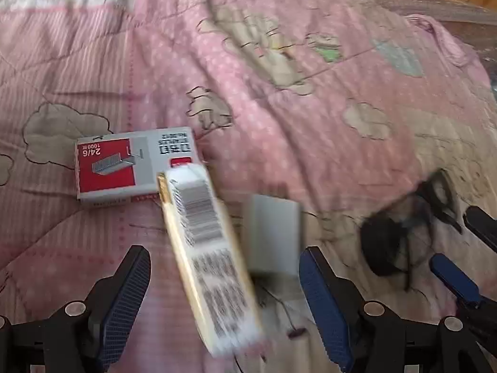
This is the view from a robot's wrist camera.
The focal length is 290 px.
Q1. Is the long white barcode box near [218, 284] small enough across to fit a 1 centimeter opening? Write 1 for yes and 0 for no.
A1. 0

